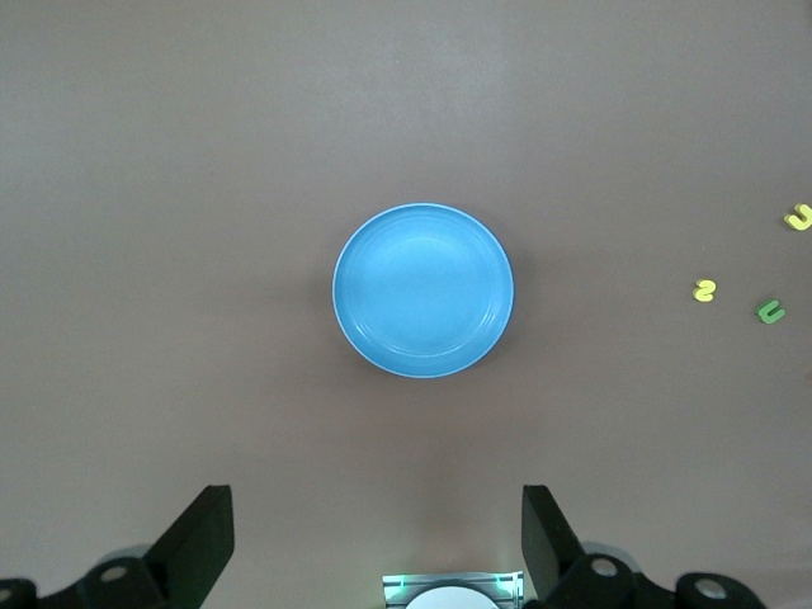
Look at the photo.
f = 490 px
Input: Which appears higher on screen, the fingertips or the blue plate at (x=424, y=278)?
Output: In the shot, the blue plate at (x=424, y=278) appears higher than the fingertips.
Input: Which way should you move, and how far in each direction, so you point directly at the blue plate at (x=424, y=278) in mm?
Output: About 26 millimetres to the right and 63 millimetres up.
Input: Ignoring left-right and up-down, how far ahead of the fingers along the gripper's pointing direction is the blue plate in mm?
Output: It's 393 millimetres.
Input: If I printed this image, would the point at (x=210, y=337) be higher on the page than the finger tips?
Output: Yes.
